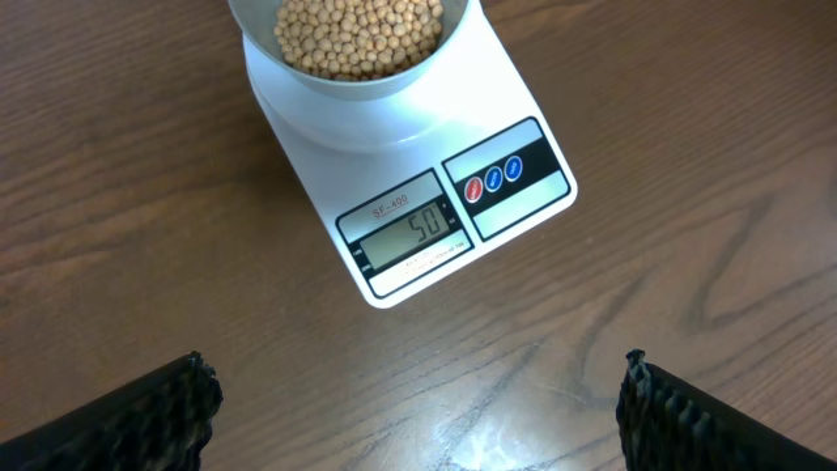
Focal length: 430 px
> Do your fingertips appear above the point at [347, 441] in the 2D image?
Yes.
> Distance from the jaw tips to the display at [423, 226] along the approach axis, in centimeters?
16.3 centimeters.
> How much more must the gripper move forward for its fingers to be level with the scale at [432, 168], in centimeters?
17.9 centimeters.
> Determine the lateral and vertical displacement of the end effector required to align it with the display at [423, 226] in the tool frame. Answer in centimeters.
Right: 0.1 centimeters, then down: 3.6 centimeters.
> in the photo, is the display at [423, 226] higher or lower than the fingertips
Higher.
